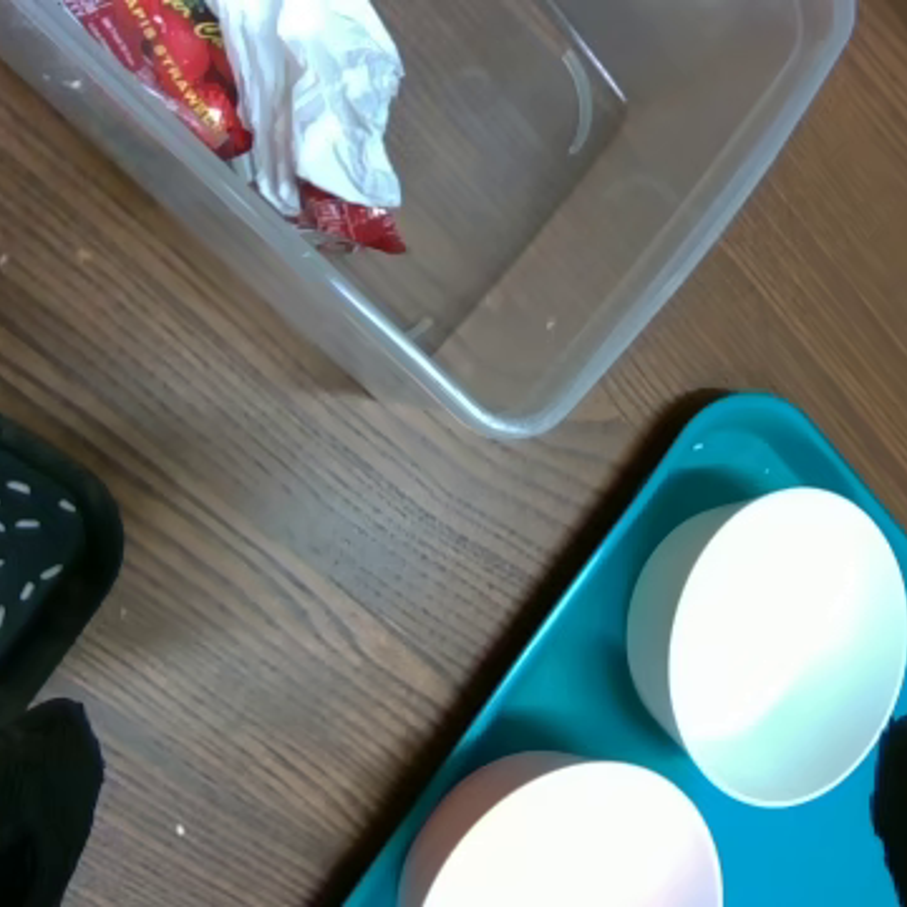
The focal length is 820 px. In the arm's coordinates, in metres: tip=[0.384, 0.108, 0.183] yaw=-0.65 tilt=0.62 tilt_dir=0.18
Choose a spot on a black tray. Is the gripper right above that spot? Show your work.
Black tray: pixel (74, 540)
Where the gripper would land: (230, 552)
Gap right in the image ≈ -0.045 m
Gap up in the image ≈ 0.006 m
Image right, in the arm's axes = (cos(yaw), sin(yaw)) = (cos(-0.65), sin(-0.65)) = (0.796, -0.605)
Image up, in the arm's axes = (-sin(yaw), cos(yaw)) = (0.605, 0.796)
Move = gap right × image right + gap up × image up = -0.045 × (0.796, -0.605) + 0.006 × (0.605, 0.796) = (-0.032, 0.032) m
Goal = tip + move = (0.384, 0.108) + (-0.032, 0.032) = (0.352, 0.140) m
Length of the move = √((-0.032)² + 0.032²) = 0.045 m
Lined up (within 0.02 m)? 0.045 ≥ 0.02, so no
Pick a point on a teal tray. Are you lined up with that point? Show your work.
Teal tray: pixel (802, 855)
Where the gripper would land: (230, 552)
Gap right in the image ≈ 0.255 m
Gap up in the image ≈ -0.153 m
Image right, in the arm's axes = (cos(yaw), sin(yaw)) = (cos(-0.65), sin(-0.65)) = (0.796, -0.605)
Image up, in the arm's axes = (-sin(yaw), cos(yaw)) = (0.605, 0.796)
Move = gap right × image right + gap up × image up = 0.255 × (0.796, -0.605) + (-0.153) × (0.605, 0.796) = (0.110, -0.276) m
Goal = tip + move = (0.384, 0.108) + (0.110, -0.276) = (0.494, -0.168) m
Length of the move = √(0.110² + (-0.276)²) = 0.297 m
Lined up (within 0.02 m)? 0.297 ≥ 0.02, so no
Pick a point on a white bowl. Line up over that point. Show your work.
White bowl: pixel (769, 626)
Where the gripper would land: (230, 552)
Gap right in the image ≈ 0.216 m
Gap up in the image ≈ -0.039 m
Image right, in the arm's axes = (cos(yaw), sin(yaw)) = (cos(-0.65), sin(-0.65)) = (0.796, -0.605)
Image up, in the arm's axes = (-sin(yaw), cos(yaw)) = (0.605, 0.796)
Move = gap right × image right + gap up × image up = 0.216 × (0.796, -0.605) + (-0.039) × (0.605, 0.796) = (0.148, -0.162) m
Goal = tip + move = (0.384, 0.108) + (0.148, -0.162) = (0.532, -0.054) m
Length of the move = √(0.148² + (-0.162)²) = 0.219 m
Lined up to begin with (within 0.02 m)? 0.219 ≥ 0.02, so no
